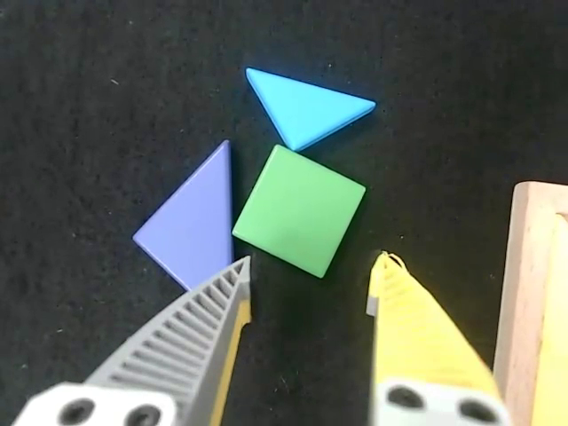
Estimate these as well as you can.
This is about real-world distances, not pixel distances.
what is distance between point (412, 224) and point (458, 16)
78 millimetres
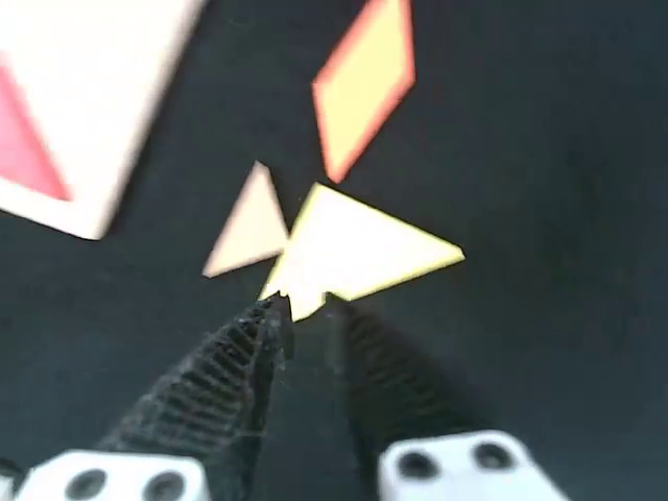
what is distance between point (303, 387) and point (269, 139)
110 millimetres
